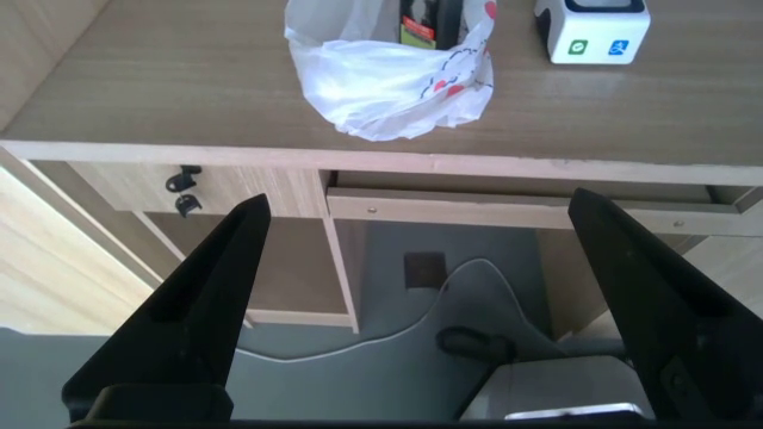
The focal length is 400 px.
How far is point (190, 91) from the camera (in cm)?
43.8
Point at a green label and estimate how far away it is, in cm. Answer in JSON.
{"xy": [578, 45], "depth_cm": 44.0}
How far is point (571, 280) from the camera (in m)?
0.890
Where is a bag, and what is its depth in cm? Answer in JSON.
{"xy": [388, 88], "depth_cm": 35.0}
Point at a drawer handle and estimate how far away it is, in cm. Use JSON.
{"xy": [181, 182], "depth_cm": 42.8}
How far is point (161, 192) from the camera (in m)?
0.489
